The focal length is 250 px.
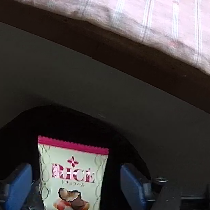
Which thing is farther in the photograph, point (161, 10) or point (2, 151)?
point (2, 151)

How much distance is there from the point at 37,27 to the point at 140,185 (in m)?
0.134

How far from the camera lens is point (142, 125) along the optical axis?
37.2cm

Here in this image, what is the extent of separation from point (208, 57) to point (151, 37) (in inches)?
1.91

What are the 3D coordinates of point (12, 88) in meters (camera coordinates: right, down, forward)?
(-0.151, -0.028, 0.395)

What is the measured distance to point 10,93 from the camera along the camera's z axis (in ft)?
1.365

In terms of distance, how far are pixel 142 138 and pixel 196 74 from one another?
9.46 inches

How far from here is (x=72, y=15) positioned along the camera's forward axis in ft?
0.525

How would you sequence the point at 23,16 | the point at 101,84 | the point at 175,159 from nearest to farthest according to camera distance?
the point at 23,16 < the point at 101,84 < the point at 175,159

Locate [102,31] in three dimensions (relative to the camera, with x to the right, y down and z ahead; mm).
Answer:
(-1, -50, 167)

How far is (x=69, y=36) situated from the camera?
180mm

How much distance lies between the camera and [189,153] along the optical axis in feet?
1.326

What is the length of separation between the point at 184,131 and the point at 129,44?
0.211 meters

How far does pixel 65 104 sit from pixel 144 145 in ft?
0.507

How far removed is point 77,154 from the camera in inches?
5.96

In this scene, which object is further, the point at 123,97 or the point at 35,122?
the point at 35,122

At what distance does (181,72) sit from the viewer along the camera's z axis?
185 mm

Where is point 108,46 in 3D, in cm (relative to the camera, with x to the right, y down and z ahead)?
(0.3, -4.2, 18.1)

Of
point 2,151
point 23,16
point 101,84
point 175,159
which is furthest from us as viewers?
point 175,159

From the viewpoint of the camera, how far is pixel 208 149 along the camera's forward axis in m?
0.368

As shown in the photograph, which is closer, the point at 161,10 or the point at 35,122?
the point at 161,10

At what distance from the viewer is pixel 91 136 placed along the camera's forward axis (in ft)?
1.356

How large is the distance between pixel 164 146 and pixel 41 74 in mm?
231
